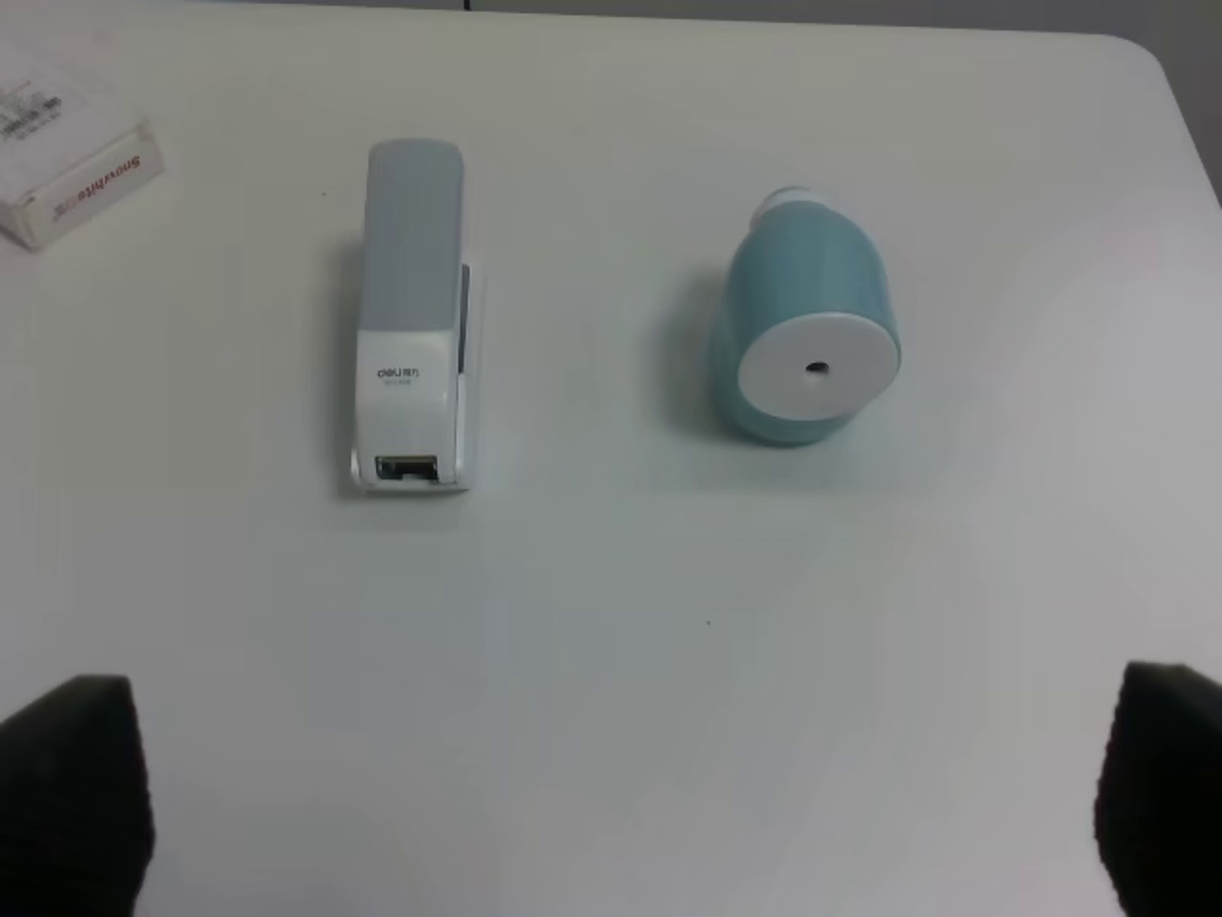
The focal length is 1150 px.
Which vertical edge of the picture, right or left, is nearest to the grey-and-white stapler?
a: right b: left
b
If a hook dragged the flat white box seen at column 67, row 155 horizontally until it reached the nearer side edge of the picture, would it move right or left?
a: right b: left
b
